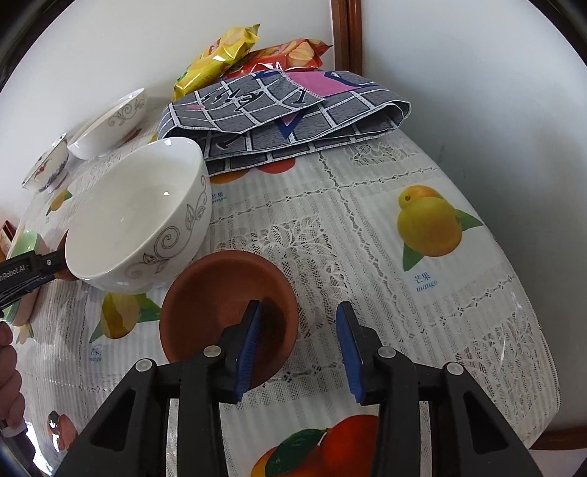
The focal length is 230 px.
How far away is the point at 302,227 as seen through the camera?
0.16m

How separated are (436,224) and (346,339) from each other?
0.376 feet

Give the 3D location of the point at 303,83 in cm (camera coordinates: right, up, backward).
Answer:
(1.1, 18.4, -23.4)

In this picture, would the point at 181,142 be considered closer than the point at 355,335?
No

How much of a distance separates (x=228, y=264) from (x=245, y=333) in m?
0.04

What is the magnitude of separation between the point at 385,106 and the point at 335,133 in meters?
0.06

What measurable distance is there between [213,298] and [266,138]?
0.500ft

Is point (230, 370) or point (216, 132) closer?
point (230, 370)

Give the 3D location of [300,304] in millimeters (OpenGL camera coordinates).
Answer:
(4, -38, -129)

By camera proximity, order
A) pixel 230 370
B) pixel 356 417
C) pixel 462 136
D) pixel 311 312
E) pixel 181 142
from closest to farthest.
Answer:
pixel 230 370 < pixel 356 417 < pixel 311 312 < pixel 181 142 < pixel 462 136

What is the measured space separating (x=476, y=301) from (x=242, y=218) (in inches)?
6.87

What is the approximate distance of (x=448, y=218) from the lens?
0.489ft

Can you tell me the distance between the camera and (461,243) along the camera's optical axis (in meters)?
0.14

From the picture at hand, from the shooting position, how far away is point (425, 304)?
0.389ft

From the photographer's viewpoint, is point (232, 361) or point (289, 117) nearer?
point (232, 361)

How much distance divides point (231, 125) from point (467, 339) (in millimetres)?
258

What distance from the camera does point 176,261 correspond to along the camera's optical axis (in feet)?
0.39

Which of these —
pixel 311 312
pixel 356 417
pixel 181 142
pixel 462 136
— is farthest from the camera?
pixel 462 136

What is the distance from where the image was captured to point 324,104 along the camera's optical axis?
0.21 m

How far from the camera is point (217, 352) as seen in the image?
69 millimetres

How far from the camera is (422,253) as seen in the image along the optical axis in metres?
0.14

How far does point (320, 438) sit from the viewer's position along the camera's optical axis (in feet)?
0.28

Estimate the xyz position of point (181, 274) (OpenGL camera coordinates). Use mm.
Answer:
(-60, -18, -114)
